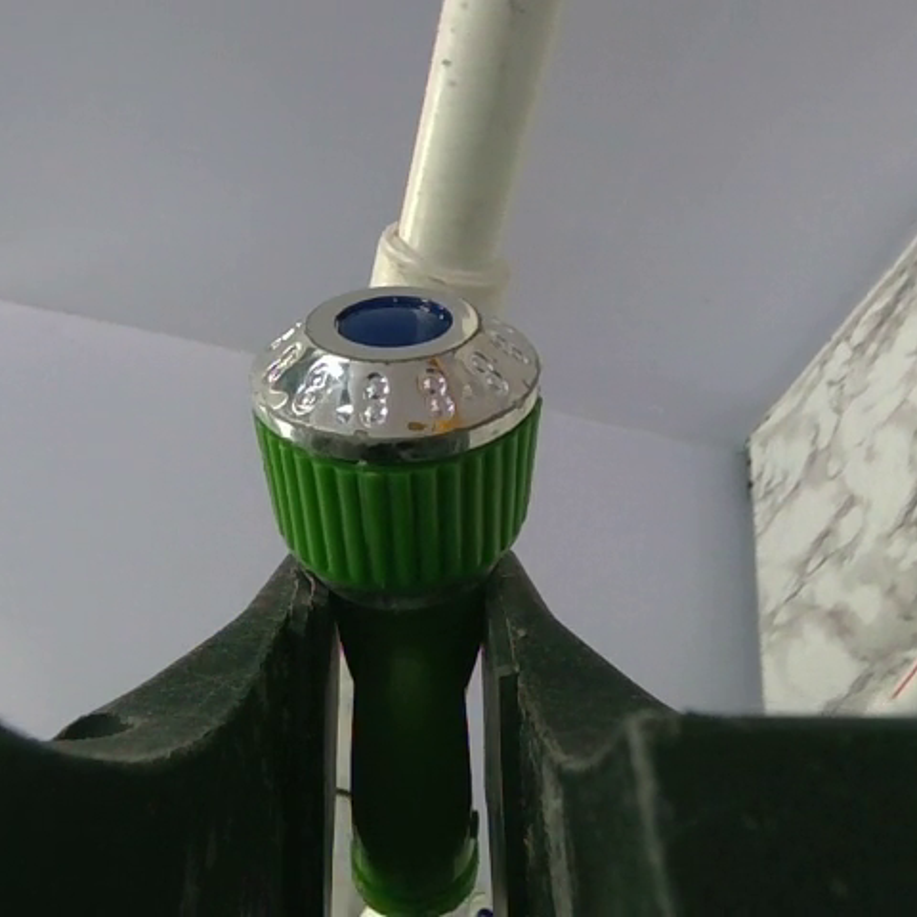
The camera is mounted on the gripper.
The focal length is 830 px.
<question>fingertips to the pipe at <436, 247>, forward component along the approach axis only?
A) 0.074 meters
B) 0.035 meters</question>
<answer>A</answer>
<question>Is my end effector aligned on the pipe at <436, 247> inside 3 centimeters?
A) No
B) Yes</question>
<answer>B</answer>
